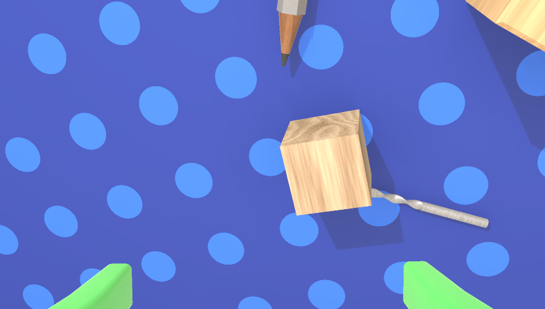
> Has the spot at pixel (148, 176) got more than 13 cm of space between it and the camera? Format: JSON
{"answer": true}
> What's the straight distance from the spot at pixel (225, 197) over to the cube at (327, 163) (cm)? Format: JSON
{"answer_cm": 6}
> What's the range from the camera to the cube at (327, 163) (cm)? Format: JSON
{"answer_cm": 20}
